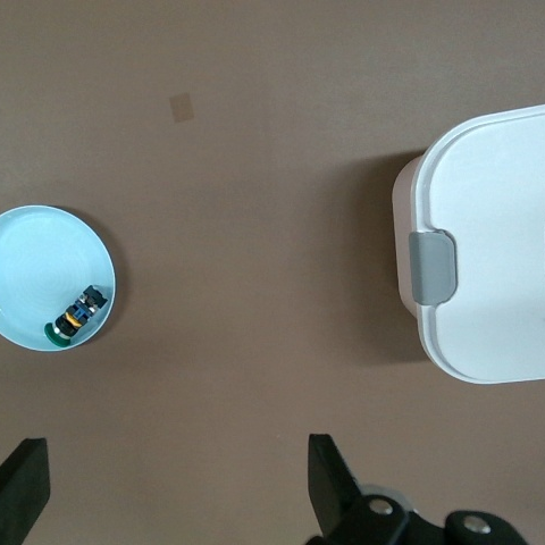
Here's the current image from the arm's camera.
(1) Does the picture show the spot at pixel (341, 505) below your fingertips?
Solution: Yes.
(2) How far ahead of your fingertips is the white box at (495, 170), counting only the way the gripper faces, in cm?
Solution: 20.9 centimeters.
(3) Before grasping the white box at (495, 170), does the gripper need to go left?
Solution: No.
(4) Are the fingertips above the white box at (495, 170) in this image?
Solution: No.
